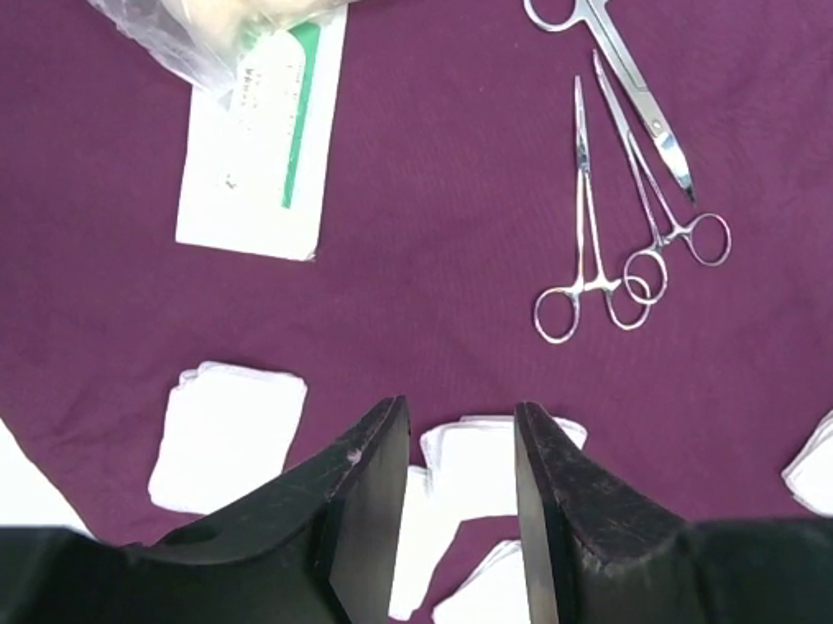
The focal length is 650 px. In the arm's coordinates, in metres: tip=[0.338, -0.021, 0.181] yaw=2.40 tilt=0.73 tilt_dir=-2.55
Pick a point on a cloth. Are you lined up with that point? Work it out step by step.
Cloth: pixel (234, 417)
Spot straight below the gripper: (402, 313)
Offset right in the picture ≈ -0.078 m
Offset up in the picture ≈ -0.045 m
Picture right, in the arm's axes = (cos(yaw), sin(yaw)) = (cos(2.40), sin(2.40)) = (-0.737, 0.675)
Picture up, in the arm's axes = (-sin(yaw), cos(yaw)) = (-0.675, -0.737)
Move = offset right * picture right + offset up * picture up = -0.078 * (-0.737, 0.675) + (-0.045) * (-0.675, -0.737) = (0.088, -0.019) m
Target = tip + move = (0.338, -0.021) + (0.088, -0.019) = (0.426, -0.040) m
Length of the move = sqrt(0.088^2 + (-0.019)^2) = 0.090 m
Lined up (within 0.02 m)? 0.090 >= 0.02, so no
